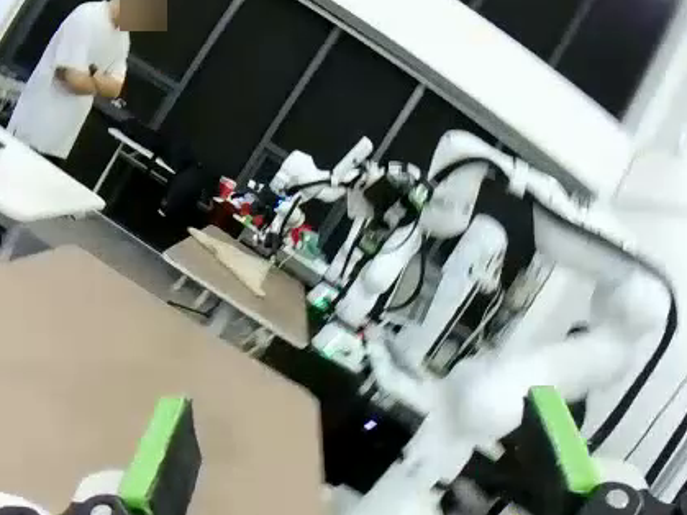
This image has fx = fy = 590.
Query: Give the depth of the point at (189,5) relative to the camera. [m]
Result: 4.749
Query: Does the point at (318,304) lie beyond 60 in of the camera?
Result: Yes
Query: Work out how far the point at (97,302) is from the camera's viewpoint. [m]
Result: 0.949
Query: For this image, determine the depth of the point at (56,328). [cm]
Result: 76.9
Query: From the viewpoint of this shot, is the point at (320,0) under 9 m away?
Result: Yes
